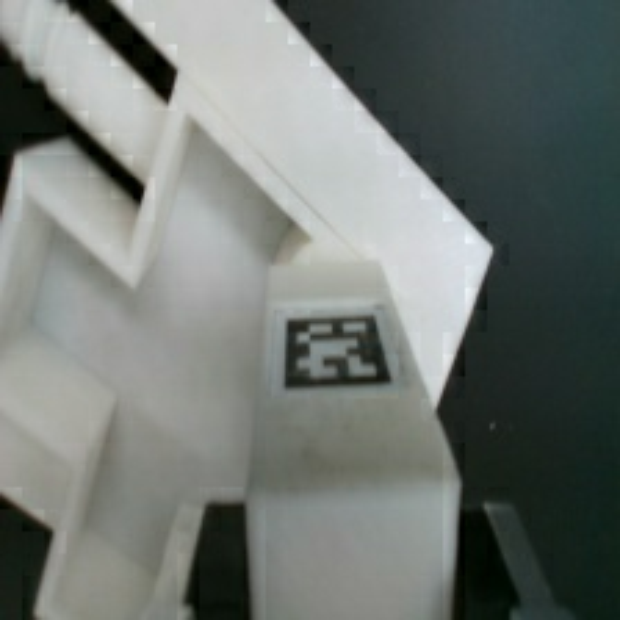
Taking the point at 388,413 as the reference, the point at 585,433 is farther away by 10.5 centimetres.
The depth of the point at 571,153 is 15.7 centimetres.
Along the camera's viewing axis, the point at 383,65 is 14.6 centimetres out.
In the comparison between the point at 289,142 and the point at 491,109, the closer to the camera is the point at 289,142.
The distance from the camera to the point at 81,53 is 12.0 centimetres.
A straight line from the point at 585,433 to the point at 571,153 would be 6.4 centimetres long.
